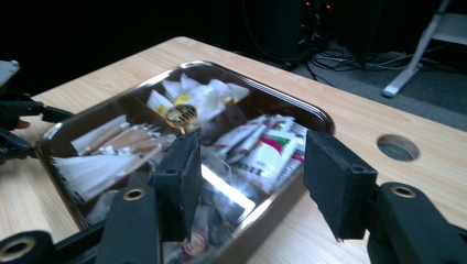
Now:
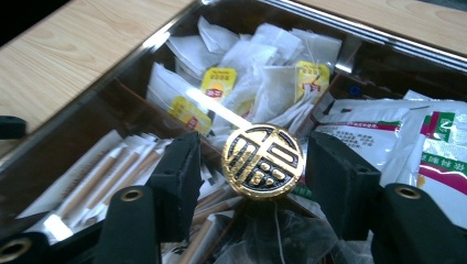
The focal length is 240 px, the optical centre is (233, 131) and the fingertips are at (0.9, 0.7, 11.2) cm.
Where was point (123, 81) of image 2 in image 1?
[135, 95]
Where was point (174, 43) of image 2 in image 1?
[166, 83]
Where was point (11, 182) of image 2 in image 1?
[62, 132]
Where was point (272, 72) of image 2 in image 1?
[208, 97]
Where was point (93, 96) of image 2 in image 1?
[117, 99]
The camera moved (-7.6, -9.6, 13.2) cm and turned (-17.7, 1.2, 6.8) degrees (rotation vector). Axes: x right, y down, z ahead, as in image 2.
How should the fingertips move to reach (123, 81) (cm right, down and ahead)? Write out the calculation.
In image 1: (135, 95)
Lens distortion: small
Corrected for the turn = (135, 95) rotated by (17.7, -1.2, -6.8) degrees = (111, 26)
Disparity in y = 26 - 81 = -55 px
Pixels from centre = 26 - 131 = -105 px
Depth = (focal length * move down - pixels from centre * move ahead) / disparity = (240 * (-9.6) - (-105) * 13.2) / (-55) = (-2304 - (-1386)) / (-55) = -918 / (-55) = 16.7 cm
Right of the camera = (x - centre x) * depth / focal length = (123 - 233) * 16.7 / 240 = -7.7 cm
Down from the camera = (y - centre y) * depth / focal length = (81 - 131) * 16.7 / 240 = -3.5 cm
Offset = (right, down, depth) - fingertips = (-7.7, -3.5, 16.7) - (0.9, 0.7, 11.2) = (-8.6, -4.2, 5.5) cm
Between the fingers? no
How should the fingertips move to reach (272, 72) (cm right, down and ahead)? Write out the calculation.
In image 1: (208, 97)
Lens distortion: small
Corrected for the turn = (208, 97) rotated by (17.7, -1.2, -6.8) degrees = (191, 19)
Disparity in x = 191 - 272 = -81 px
Pixels from centre = 191 - 233 = -42 px
Depth = (focal length * move right - pixels from centre * move ahead) / disparity = (240 * (-7.6) - (-42) * 13.2) / (-81) = (-1824 - (-554.4)) / (-81) = -1269.6 / (-81) = 15.7 cm
Right of the camera = (x - centre x) * depth / focal length = (272 - 233) * 15.7 / 240 = 2.6 cm
Down from the camera = (y - centre y) * depth / focal length = (72 - 131) * 15.7 / 240 = -3.9 cm
Offset = (right, down, depth) - fingertips = (2.6, -3.9, 15.7) - (0.9, 0.7, 11.2) = (1.7, -4.6, 4.5) cm
Between the fingers? no
